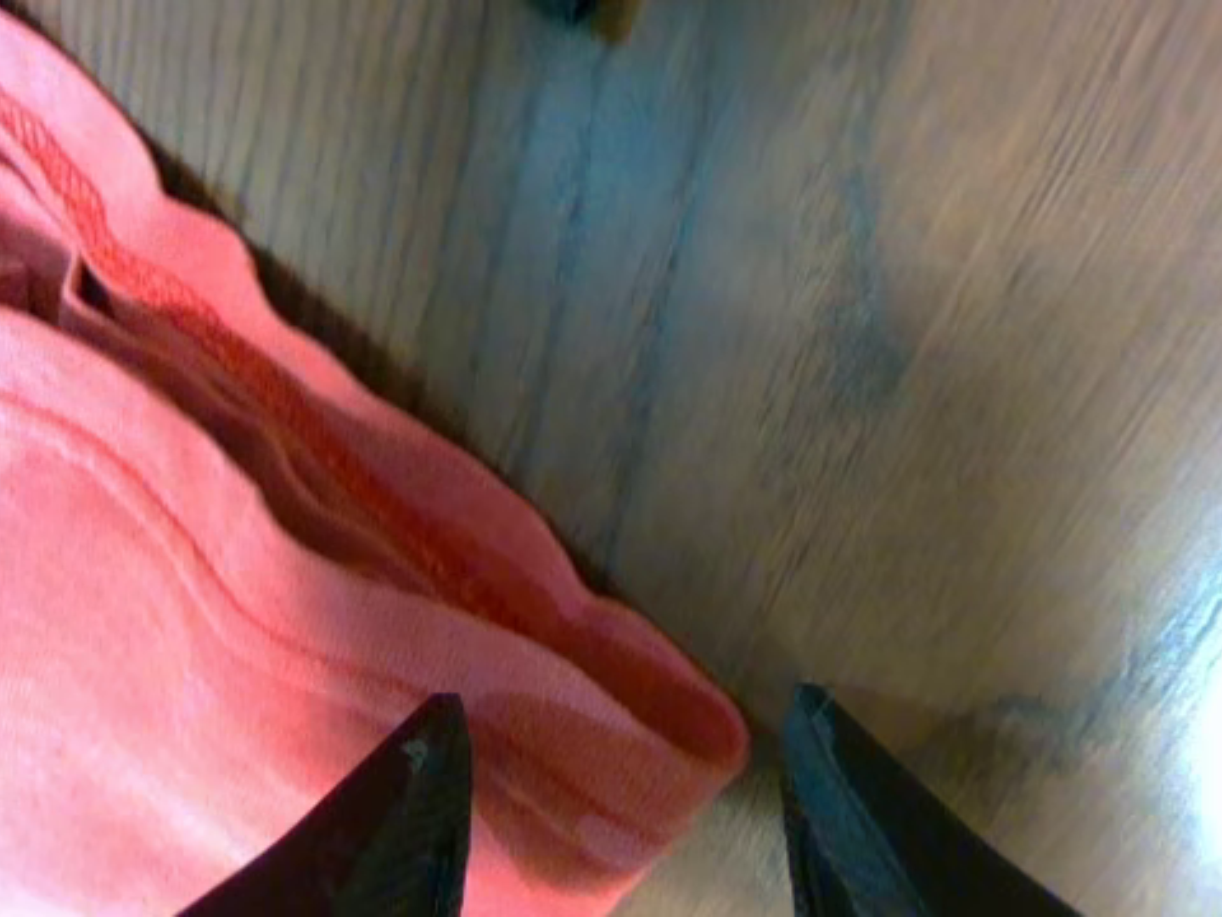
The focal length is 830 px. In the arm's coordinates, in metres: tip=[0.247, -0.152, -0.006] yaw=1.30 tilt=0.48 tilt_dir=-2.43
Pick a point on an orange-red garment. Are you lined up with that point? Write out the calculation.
Orange-red garment: pixel (169, 564)
Spot straight below the gripper: (630, 748)
Gap right in the picture ≈ -0.064 m
Gap up in the picture ≈ 0.017 m
Picture right, in the arm's axes = (cos(yaw), sin(yaw)) = (cos(1.30), sin(1.30)) = (0.267, 0.964)
Picture up, in the arm's axes = (-sin(yaw), cos(yaw)) = (-0.964, 0.267)
Move = gap right · picture right + gap up · picture up = -0.064 · (0.267, 0.964) + 0.017 · (-0.964, 0.267) = (-0.033, -0.057) m
New position = tip + move = (0.247, -0.152) + (-0.033, -0.057) = (0.214, -0.209) m
Distance to move = √((-0.033)² + (-0.057)²) = 0.066 m
Lined up (within 0.02 m)? 0.066 ≥ 0.02, so no
